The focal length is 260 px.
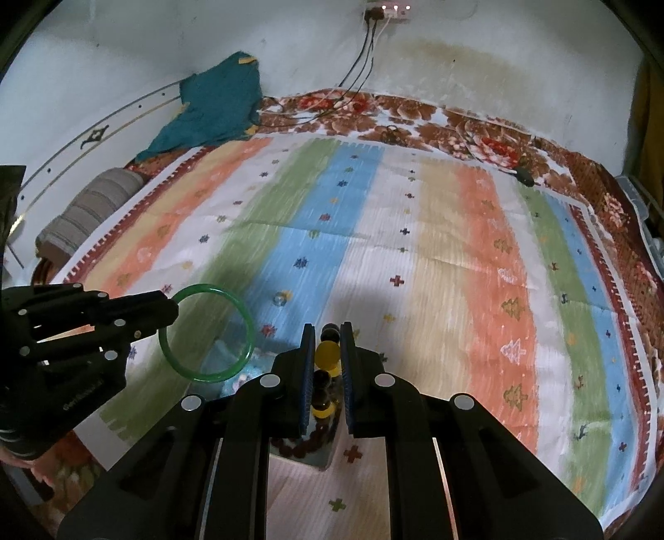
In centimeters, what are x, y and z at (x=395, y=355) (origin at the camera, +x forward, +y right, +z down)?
(27.9, 7.4, 9.7)

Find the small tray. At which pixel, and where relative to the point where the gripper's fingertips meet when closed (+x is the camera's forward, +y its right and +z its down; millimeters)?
(320, 459), offset (72, -12, 148)

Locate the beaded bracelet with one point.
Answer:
(326, 352)

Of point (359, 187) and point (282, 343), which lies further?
point (359, 187)

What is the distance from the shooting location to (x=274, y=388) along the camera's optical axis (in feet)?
0.232

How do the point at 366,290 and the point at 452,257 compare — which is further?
the point at 452,257

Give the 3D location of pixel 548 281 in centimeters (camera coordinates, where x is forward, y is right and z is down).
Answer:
(33.9, 39.4, 1.7)

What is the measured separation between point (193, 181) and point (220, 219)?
22.8 centimetres

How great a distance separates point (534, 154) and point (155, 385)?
3.627 feet

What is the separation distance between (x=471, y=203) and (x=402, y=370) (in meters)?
0.394

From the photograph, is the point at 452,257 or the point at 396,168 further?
the point at 396,168

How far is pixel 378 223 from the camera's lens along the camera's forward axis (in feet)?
1.400

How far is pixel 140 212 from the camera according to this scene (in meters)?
0.497

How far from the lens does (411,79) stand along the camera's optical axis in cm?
70.2

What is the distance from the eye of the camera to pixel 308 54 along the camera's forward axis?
0.730 meters

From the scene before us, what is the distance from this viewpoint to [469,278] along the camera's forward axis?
0.345 meters

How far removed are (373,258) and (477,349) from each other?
196 mm

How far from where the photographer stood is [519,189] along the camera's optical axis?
0.522m

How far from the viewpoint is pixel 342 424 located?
0.224 metres
